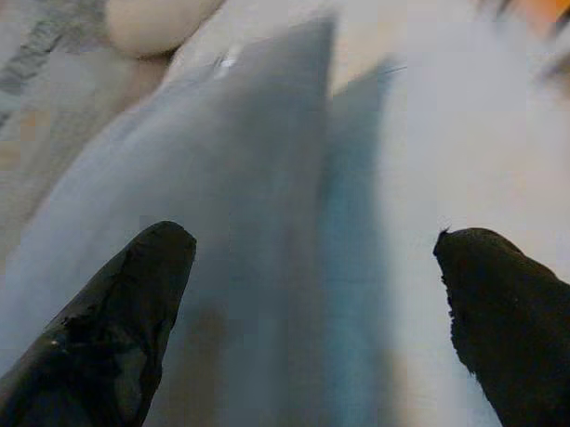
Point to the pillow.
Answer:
(242,179)

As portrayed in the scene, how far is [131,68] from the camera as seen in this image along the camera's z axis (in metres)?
1.042

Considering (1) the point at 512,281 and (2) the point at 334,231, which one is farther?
(2) the point at 334,231

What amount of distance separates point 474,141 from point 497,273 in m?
0.158

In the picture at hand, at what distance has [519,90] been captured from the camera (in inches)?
8.09

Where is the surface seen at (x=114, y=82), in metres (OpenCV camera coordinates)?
(-0.445, -0.343, 0.989)

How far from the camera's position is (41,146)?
0.810m

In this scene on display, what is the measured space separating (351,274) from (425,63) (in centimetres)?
16.7

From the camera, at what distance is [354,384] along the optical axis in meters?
0.192

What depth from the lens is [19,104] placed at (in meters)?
0.828

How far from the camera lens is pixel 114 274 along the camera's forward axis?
0.072 metres

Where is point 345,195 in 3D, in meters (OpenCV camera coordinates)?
(0.043, -0.013, 0.270)

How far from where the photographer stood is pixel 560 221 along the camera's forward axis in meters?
0.162

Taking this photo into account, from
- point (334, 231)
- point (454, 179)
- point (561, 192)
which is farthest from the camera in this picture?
point (334, 231)

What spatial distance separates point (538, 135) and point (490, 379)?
155 millimetres

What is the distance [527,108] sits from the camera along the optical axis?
0.647ft

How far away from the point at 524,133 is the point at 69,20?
1.171 meters

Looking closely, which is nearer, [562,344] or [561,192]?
[562,344]
